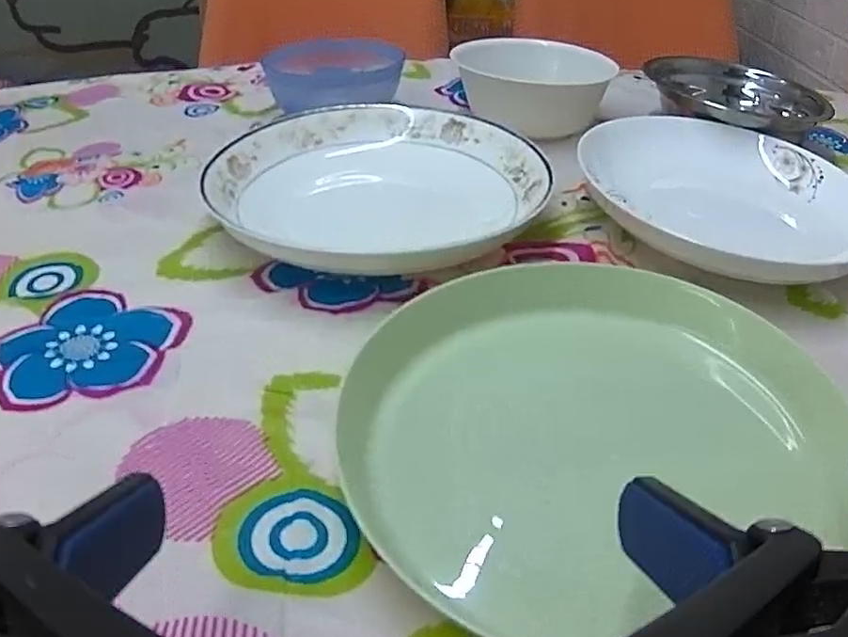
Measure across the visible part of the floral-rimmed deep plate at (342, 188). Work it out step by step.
Actual size ~ 17.2 cm
Opposite edges: (201, 189), (550, 189)
Apparent size = 550 - 201 = 349 px
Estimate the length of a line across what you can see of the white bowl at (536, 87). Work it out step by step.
Actual size ~ 9.2 cm
Opposite edges: (462, 79), (602, 97)
Apparent size = sqrt((602 - 462)**2 + (97 - 79)**2) = 141 px
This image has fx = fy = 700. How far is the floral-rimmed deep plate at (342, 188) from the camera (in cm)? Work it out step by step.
Distance = focal length * actual size / apparent size = 700 * 17.2 / 349 = 34.5 cm
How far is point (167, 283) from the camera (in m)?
0.312
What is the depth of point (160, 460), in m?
0.224
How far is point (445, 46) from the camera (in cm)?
95.5
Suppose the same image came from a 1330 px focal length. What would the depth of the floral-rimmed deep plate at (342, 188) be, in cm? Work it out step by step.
Distance = focal length * actual size / apparent size = 1330 * 17.2 / 349 = 65.5 cm
